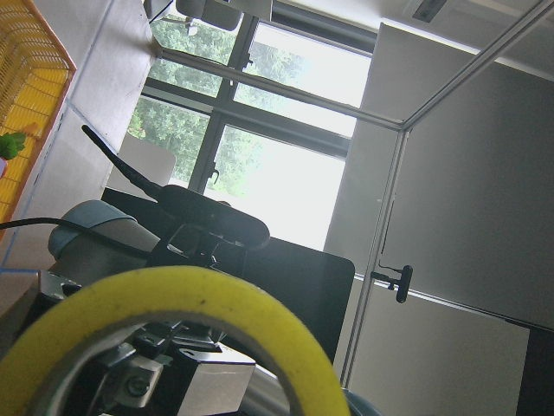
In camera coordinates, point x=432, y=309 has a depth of 2.526 metres.
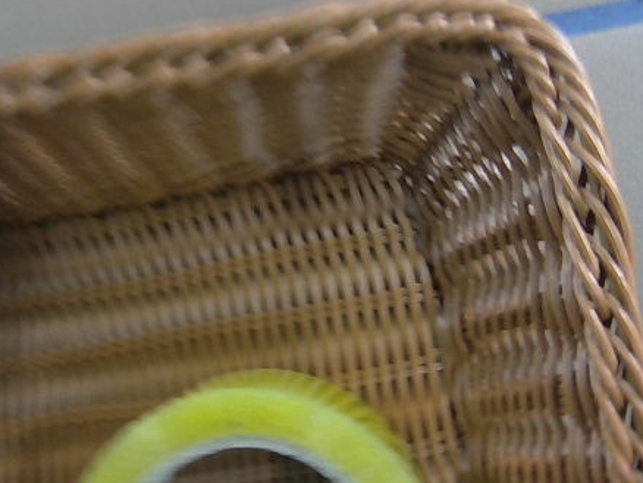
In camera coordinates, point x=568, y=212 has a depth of 0.180 metres.
